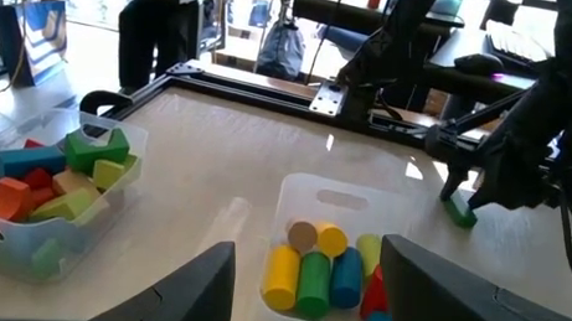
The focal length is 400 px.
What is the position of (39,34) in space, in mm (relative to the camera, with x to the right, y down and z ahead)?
(-1669, -855, 2635)

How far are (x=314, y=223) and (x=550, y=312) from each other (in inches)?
14.04

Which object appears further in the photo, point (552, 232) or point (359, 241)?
point (552, 232)

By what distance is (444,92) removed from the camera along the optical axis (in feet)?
3.409

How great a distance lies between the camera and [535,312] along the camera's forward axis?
65mm

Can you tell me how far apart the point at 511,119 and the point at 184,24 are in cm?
214.6

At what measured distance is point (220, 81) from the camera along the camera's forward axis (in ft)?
2.712

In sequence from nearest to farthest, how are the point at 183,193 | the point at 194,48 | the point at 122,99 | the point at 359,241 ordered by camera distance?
the point at 359,241, the point at 183,193, the point at 122,99, the point at 194,48

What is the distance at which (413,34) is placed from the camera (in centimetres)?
65.3

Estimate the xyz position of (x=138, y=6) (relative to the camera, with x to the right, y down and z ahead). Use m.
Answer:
(-0.875, -0.905, 2.361)

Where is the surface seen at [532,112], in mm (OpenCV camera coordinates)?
(270, -52, 465)

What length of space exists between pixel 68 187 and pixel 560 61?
523 mm

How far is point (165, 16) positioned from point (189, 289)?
2.520 m

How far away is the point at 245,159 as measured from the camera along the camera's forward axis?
607mm

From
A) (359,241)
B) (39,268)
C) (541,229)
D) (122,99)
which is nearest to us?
(39,268)

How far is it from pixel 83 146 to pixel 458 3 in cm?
96.2

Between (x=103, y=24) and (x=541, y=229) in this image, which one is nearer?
(x=541, y=229)

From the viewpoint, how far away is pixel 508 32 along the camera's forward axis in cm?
125.0

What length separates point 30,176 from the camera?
39.2 cm

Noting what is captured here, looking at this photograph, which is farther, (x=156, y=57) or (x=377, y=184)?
(x=156, y=57)

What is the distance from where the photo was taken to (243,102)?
0.772 m

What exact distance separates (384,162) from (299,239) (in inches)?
12.44

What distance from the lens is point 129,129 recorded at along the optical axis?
456 mm
